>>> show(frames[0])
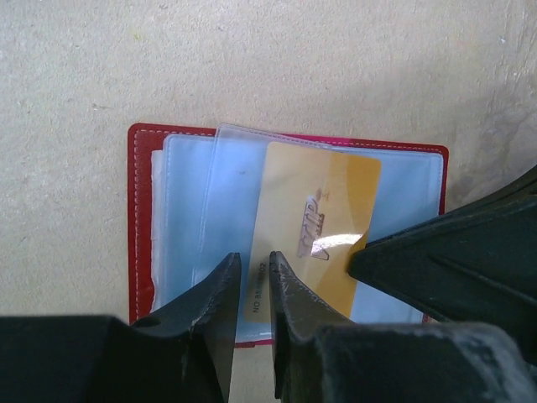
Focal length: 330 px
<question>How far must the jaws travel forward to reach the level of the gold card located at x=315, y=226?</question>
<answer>1.4 centimeters</answer>
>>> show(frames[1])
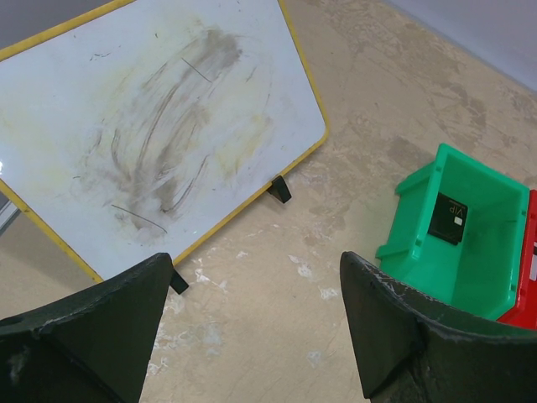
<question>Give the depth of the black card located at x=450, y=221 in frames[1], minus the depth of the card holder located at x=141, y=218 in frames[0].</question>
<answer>27.6 centimeters</answer>
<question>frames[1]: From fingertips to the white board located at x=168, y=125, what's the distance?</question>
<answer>18.9 centimeters</answer>
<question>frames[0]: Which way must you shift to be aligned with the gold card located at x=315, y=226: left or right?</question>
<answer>Right</answer>
